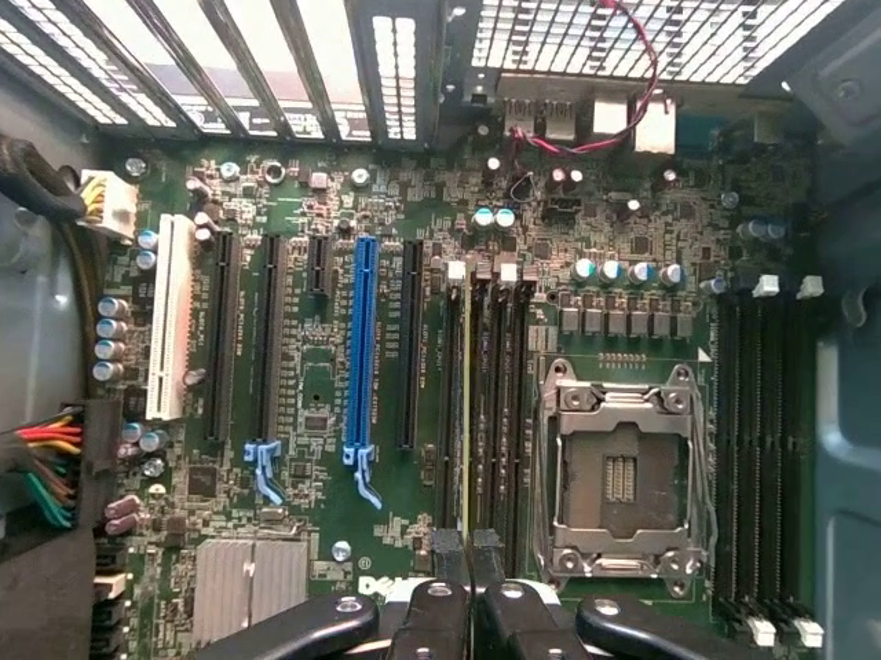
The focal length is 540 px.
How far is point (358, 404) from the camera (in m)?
0.23
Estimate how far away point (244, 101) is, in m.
0.21
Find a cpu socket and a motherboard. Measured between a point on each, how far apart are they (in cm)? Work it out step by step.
Cpu socket: pixel (618, 476), depth ≈ 24.0 cm
Motherboard: pixel (317, 191), depth ≈ 24.4 cm
Offset across the image ≈ 18.5 cm
Depth offset = 24.4 - 24.0 = 0.4 cm
Distance = sqrt(offset across the image^2 + depth offset^2) = sqrt(18.5^2 + 0.4^2) = 18.5 cm
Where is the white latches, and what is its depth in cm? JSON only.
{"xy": [456, 270], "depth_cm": 22.5}
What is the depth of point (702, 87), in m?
0.22
